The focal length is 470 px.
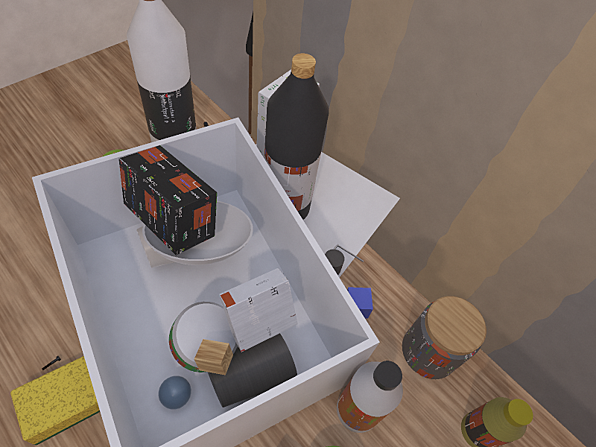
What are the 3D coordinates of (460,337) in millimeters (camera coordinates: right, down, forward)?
(213, 150, 610)

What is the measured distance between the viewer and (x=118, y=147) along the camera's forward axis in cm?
88.9

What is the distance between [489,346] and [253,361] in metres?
0.919

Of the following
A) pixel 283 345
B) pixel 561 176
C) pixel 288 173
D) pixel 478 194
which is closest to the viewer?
pixel 283 345

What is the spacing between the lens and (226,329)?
59.7 centimetres

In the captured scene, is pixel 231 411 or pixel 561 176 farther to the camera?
pixel 561 176

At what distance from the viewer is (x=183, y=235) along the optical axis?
595 mm

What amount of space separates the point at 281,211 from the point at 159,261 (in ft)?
0.671

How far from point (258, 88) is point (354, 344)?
1.102 meters

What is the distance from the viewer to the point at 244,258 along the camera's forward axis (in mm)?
775

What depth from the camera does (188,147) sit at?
708mm

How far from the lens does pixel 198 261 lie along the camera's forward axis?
1.938 ft

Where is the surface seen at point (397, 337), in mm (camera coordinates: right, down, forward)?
(155, 178, 727)

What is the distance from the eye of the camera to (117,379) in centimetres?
61.1

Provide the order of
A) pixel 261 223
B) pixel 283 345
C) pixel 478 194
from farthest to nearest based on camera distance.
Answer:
pixel 478 194, pixel 261 223, pixel 283 345

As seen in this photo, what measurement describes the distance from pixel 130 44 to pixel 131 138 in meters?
0.236

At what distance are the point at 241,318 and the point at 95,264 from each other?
326mm

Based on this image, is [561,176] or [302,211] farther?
[561,176]

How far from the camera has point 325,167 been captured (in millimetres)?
908

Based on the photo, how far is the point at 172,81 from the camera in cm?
75.0

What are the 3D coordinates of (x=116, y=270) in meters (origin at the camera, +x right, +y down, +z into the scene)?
(-0.289, 0.074, 0.742)

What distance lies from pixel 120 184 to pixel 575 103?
0.745m

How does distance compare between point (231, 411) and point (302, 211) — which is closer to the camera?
point (231, 411)
